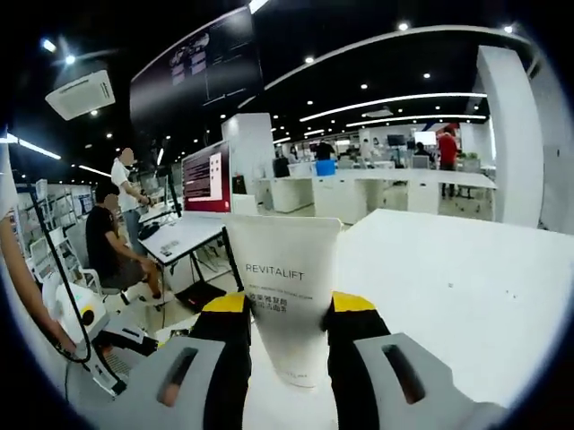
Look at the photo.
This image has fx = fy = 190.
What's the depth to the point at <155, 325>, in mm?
1094 mm
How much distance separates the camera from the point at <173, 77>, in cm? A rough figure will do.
43 cm
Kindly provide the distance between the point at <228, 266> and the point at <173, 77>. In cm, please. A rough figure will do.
196 cm
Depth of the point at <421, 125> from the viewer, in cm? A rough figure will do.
443 cm
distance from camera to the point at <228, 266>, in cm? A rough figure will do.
203 cm
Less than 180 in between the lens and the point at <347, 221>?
yes
